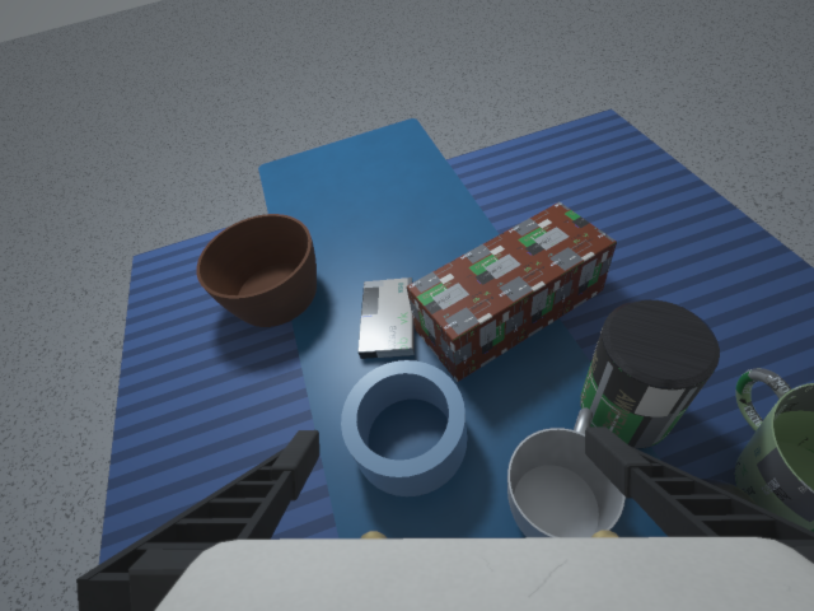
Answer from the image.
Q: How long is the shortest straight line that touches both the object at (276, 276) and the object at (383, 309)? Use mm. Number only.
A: 54
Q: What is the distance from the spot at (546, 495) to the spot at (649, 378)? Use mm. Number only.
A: 129
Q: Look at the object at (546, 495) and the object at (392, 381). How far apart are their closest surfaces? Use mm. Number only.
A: 42
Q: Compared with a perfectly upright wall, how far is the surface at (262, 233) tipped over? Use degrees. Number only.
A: 9
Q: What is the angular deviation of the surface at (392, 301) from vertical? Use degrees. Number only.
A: 90
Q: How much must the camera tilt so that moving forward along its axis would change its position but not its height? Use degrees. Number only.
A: 51
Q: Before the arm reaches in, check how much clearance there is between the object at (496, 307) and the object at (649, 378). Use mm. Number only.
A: 69
